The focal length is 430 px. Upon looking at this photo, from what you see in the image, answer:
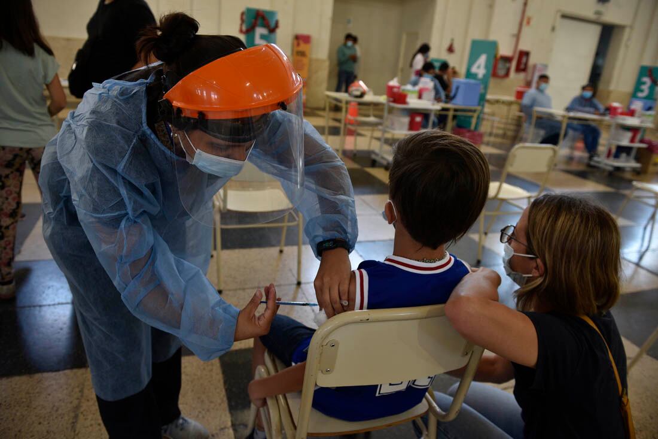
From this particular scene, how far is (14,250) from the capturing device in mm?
2270

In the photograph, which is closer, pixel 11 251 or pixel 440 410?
pixel 440 410

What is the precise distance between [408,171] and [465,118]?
6.54 meters

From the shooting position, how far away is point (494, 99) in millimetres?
8117

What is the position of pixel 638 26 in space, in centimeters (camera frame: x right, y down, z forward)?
(790, -493, 1098)

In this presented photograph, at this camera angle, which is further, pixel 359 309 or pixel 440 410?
pixel 440 410

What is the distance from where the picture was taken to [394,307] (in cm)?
86

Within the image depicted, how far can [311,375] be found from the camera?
0.78 meters

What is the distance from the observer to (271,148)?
0.94 metres

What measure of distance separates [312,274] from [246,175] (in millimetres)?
1570

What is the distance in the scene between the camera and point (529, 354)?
79 centimetres

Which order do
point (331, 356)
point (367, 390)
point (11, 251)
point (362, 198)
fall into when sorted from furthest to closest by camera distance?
point (362, 198) > point (11, 251) > point (367, 390) > point (331, 356)

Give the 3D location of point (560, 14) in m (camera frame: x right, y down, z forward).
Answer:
(5.34, -4.73, 9.95)

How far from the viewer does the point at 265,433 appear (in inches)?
47.7

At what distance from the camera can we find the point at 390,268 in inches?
35.0

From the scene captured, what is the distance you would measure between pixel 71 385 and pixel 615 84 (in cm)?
1376

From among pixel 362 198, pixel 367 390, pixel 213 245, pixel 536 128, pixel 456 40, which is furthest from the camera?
pixel 456 40

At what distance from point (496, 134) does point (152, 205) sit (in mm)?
8725

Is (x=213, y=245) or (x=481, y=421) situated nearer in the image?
(x=481, y=421)

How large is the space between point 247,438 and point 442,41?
31.7 feet

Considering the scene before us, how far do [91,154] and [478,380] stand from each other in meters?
1.12

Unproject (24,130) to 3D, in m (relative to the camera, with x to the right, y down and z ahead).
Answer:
(-1.32, -0.38, 1.86)

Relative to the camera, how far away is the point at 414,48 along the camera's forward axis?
32.2 ft
